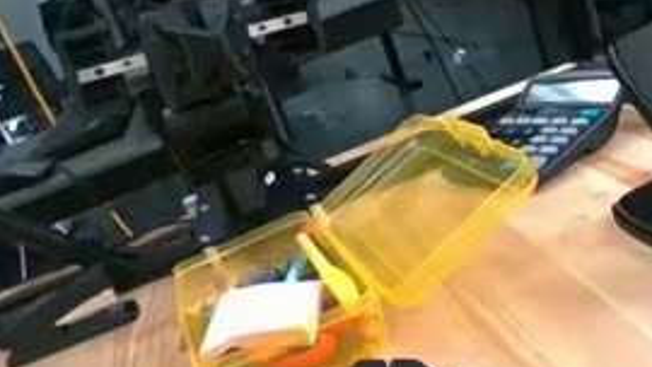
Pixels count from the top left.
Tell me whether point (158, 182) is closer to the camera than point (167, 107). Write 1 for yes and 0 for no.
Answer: 0
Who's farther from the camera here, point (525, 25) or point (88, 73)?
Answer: Point (525, 25).
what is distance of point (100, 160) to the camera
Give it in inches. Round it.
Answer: 44 inches.
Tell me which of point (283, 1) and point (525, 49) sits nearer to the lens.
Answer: Point (283, 1).
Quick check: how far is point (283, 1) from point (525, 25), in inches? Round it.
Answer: 135 inches.
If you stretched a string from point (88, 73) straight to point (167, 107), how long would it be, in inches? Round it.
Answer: 7 inches.
